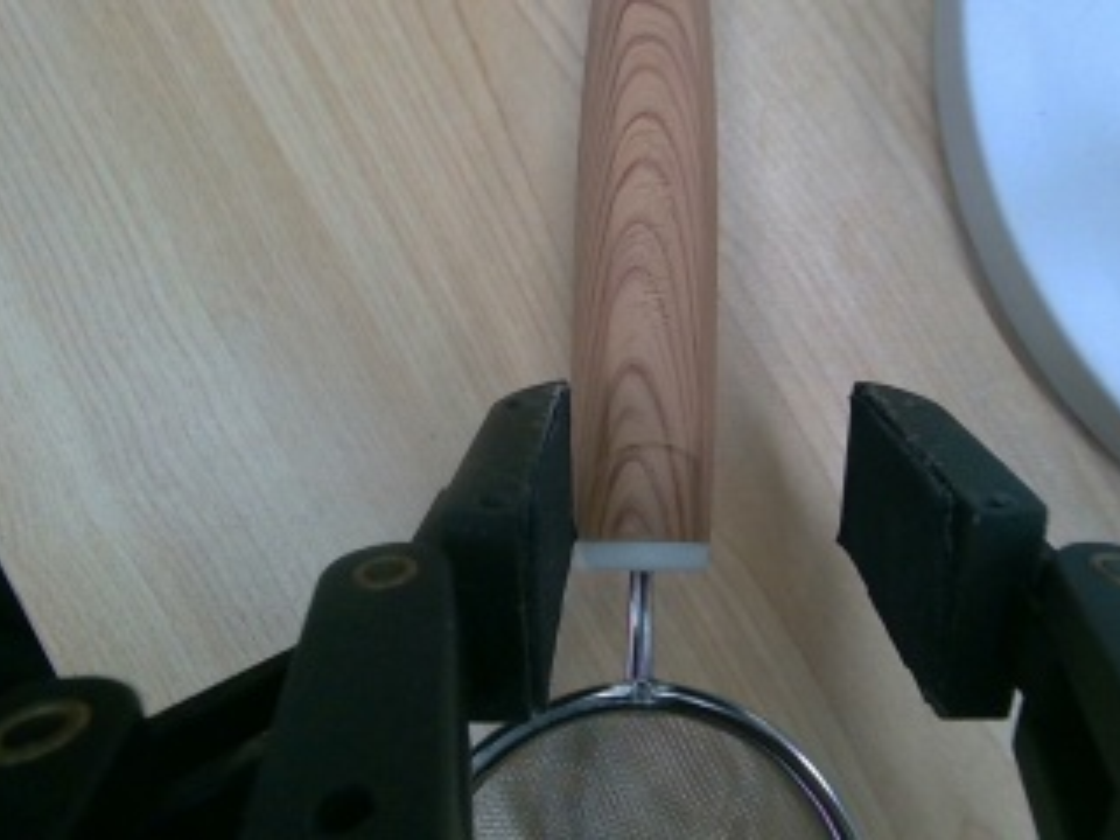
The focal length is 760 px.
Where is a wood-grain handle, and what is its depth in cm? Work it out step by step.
Pixel: (645, 180)
Opposite edges: (577, 269), (714, 272)
Span in the image = √((714 - 577)² + (272 - 269)²) = 137 px
Physical span ≈ 2.3 cm
Distance = focal length × physical span / span in the image = 760 × 2.3 / 137 = 12.8 cm
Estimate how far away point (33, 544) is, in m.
0.14
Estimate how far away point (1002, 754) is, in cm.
13.3
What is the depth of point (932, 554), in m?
0.08
